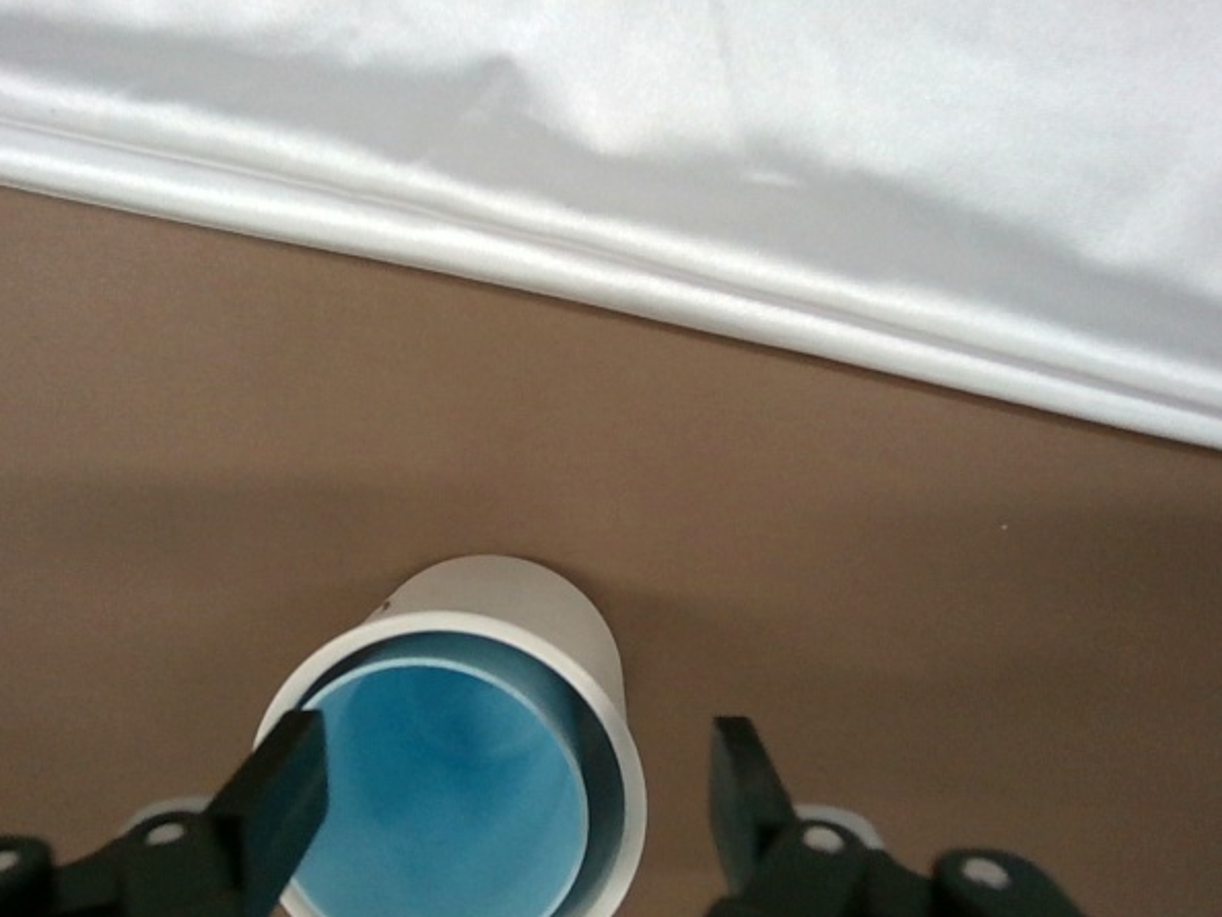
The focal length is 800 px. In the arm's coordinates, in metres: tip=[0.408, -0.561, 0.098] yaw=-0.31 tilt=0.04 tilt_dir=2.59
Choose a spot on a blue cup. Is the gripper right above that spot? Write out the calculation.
Blue cup: pixel (450, 843)
Where the gripper would land: (550, 627)
Error right in the picture: about -0.024 m
Error up in the picture: about -0.043 m
Picture right, in the arm's axes = (cos(yaw), sin(yaw)) = (cos(-0.31), sin(-0.31)) = (0.952, -0.305)
Picture up, in the arm's axes = (-sin(yaw), cos(yaw)) = (0.305, 0.952)
Move = error right * picture right + error up * picture up = -0.024 * (0.952, -0.305) + (-0.043) * (0.305, 0.952) = (-0.036, -0.034) m
Target = tip + move = (0.408, -0.561) + (-0.036, -0.034) = (0.372, -0.595) m
Length of the move = sqrt((-0.036)^2 + (-0.034)^2) = 0.050 m
Lined up (within 0.02 m)? 0.050 >= 0.02, so no
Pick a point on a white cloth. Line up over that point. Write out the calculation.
White cloth: pixel (926, 170)
Where the gripper would land: (550, 627)
Error right in the picture: about 0.118 m
Error up in the picture: about 0.142 m
Picture right, in the arm's axes = (cos(yaw), sin(yaw)) = (cos(-0.31), sin(-0.31)) = (0.952, -0.305)
Picture up, in the arm's axes = (-sin(yaw), cos(yaw)) = (0.305, 0.952)
Move = error right * picture right + error up * picture up = 0.118 * (0.952, -0.305) + 0.142 * (0.305, 0.952) = (0.156, 0.099) m
Target = tip + move = (0.408, -0.561) + (0.156, 0.099) = (0.564, -0.462) m
Length of the move = sqrt(0.156^2 + 0.099^2) = 0.185 m
Lined up to begin with (within 0.02 m)? 0.185 >= 0.02, so no
